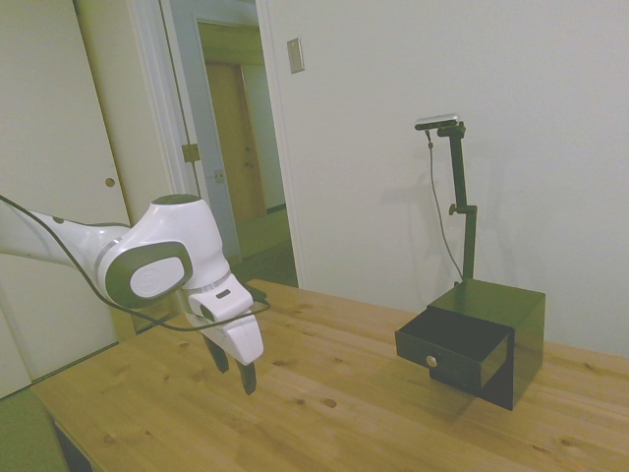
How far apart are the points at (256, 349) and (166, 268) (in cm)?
18.2
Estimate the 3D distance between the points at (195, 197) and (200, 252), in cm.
8.1
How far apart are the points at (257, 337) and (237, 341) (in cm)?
3.3
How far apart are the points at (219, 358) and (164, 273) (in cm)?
26.7
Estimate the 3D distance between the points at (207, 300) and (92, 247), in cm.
17.8
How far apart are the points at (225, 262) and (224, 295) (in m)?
0.057
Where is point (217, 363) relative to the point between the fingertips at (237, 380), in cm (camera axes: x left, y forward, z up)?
3.9, 1.3, 2.6
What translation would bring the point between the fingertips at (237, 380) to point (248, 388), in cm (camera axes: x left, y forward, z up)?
-2.7, -4.4, 0.1
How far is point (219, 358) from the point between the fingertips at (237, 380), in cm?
5.1
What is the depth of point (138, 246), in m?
0.503
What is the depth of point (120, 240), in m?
0.524
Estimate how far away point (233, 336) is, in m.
0.563
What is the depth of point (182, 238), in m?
0.541
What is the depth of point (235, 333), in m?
0.564
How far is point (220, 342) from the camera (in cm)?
62.9
